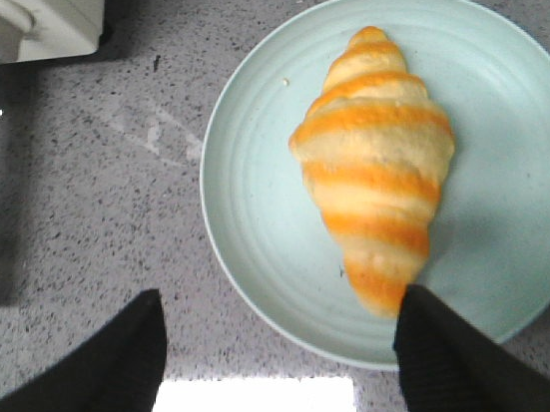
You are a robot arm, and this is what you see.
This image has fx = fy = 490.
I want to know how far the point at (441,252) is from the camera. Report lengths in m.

0.264 metres

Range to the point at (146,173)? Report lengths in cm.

31.0 centimetres

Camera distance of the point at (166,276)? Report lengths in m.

0.295 metres

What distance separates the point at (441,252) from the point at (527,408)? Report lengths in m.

0.204 metres

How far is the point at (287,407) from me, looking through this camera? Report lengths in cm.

26.8 centimetres

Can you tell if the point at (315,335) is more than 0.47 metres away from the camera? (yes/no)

No

